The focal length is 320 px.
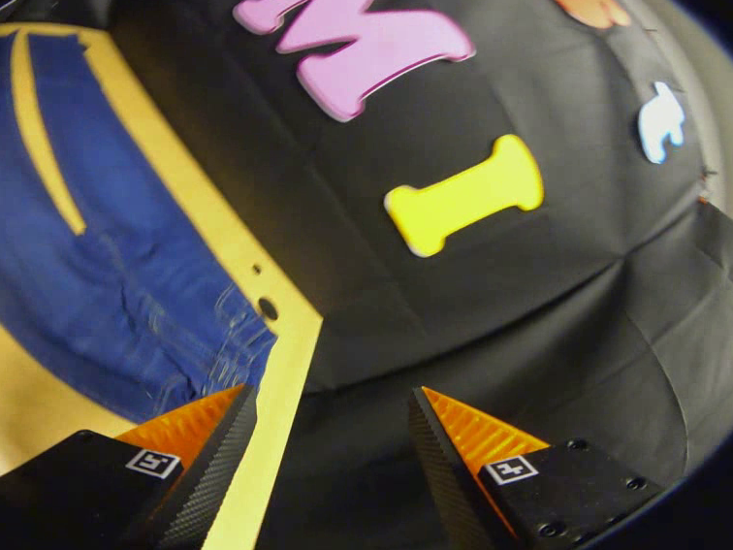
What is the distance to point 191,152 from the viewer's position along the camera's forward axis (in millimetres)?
506

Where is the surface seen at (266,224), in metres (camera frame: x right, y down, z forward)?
(-0.198, -0.113, 0.585)

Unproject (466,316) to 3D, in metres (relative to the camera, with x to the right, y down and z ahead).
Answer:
(0.227, 0.107, 0.671)

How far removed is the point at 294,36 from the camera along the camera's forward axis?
355 mm

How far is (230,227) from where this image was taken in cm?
56.4

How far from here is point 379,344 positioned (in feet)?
2.455

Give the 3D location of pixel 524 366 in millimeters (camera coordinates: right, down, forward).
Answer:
(373, 244, 638)

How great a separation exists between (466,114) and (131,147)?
0.578 meters

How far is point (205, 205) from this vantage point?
51.8cm

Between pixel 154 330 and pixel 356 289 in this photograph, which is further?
pixel 356 289

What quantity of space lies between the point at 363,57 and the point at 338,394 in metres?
0.860

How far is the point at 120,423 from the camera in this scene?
0.205 metres

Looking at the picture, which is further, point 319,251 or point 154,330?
point 319,251

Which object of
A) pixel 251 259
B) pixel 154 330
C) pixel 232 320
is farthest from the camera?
pixel 251 259

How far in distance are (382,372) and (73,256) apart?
72.3cm

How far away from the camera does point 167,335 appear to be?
317 millimetres

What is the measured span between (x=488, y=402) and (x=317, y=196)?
2.036 feet

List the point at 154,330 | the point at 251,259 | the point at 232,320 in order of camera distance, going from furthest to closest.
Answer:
the point at 251,259 → the point at 232,320 → the point at 154,330

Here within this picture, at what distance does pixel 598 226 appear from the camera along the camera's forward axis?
535 millimetres

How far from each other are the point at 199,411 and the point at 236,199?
545mm

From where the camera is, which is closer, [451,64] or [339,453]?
[451,64]

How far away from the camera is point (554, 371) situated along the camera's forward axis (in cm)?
59.3

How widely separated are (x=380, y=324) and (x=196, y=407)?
618mm
